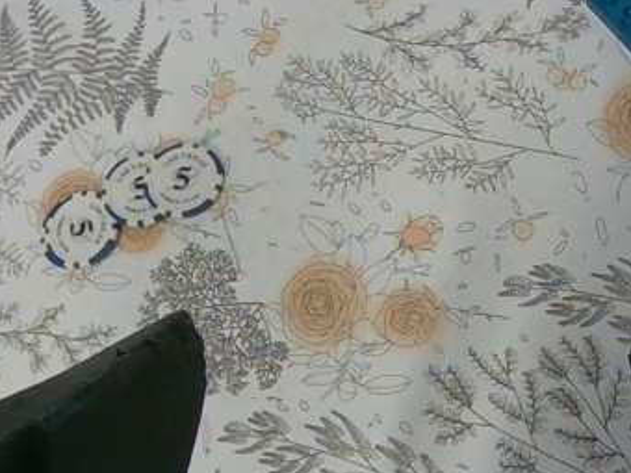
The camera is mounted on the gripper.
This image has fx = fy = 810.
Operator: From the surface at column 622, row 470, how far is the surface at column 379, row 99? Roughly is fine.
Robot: approx. 204mm
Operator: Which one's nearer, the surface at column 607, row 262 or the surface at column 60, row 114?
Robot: the surface at column 607, row 262
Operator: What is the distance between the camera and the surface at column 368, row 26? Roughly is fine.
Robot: approx. 408mm
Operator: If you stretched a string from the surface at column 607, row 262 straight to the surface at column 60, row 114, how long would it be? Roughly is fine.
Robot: approx. 298mm
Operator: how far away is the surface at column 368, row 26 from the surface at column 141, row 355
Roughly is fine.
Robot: approx. 315mm
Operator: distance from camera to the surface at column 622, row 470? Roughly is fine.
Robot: approx. 314mm
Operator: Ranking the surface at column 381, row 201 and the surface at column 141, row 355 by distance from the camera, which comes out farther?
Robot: the surface at column 381, row 201
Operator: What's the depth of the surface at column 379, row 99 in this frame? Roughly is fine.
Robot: approx. 395mm
